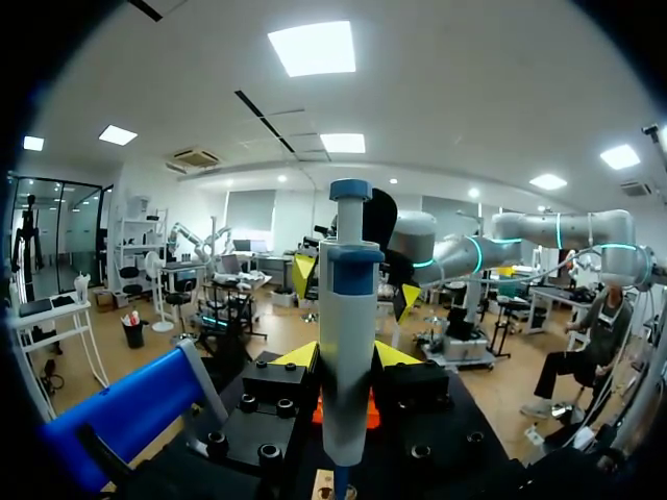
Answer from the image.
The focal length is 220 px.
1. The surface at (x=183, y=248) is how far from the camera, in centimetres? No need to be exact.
Estimated at 406 centimetres.
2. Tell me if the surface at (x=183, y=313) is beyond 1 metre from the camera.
yes
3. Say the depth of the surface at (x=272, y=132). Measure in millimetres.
It's 2514 millimetres away.
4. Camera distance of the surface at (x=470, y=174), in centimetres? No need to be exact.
338 centimetres or so.
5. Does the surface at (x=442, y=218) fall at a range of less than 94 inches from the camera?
no
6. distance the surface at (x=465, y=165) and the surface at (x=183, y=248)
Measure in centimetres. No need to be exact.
It's about 588 centimetres.
